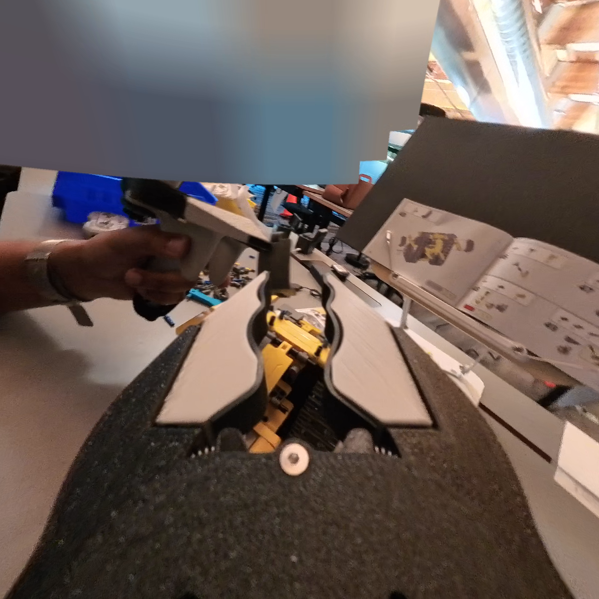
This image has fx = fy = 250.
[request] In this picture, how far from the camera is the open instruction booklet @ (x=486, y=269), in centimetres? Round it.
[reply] 37 centimetres.
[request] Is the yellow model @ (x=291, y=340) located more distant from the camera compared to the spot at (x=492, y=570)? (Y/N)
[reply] Y.
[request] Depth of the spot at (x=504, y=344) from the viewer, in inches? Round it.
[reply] 13 inches.
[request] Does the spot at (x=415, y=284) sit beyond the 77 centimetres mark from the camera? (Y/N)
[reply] N.
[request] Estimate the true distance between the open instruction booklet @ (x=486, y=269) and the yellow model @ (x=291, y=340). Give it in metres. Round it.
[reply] 0.33 metres.
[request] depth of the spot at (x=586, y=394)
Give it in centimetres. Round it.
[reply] 147 centimetres.
